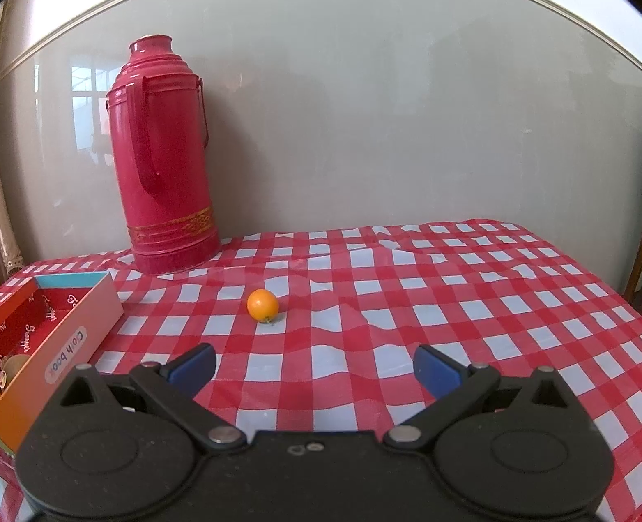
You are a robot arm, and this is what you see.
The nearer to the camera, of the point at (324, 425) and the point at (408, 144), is the point at (324, 425).
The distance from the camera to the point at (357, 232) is 50.5 centimeters.
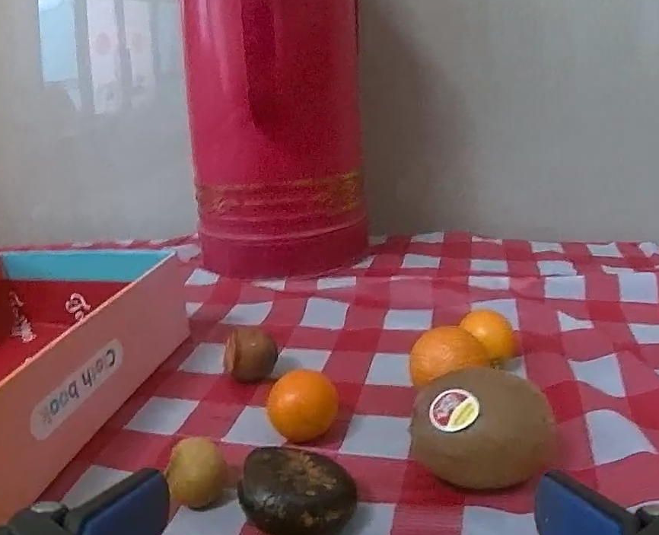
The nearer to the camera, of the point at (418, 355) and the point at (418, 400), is the point at (418, 400).
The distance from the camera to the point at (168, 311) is 32.7 centimeters.
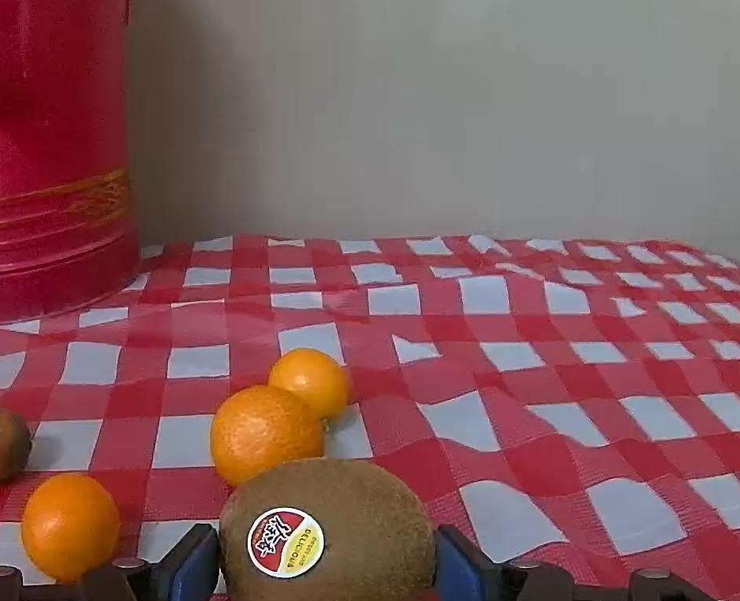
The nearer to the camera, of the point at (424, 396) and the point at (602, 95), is the point at (424, 396).
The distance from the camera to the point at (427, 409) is 24.5 centimeters.
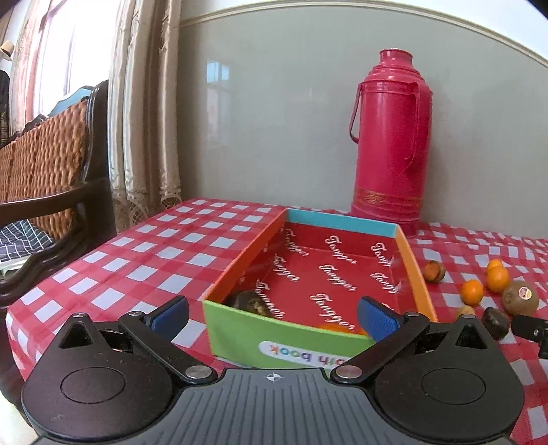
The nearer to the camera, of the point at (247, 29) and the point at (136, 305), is the point at (136, 305).
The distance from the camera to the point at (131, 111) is 49.5 centimeters.
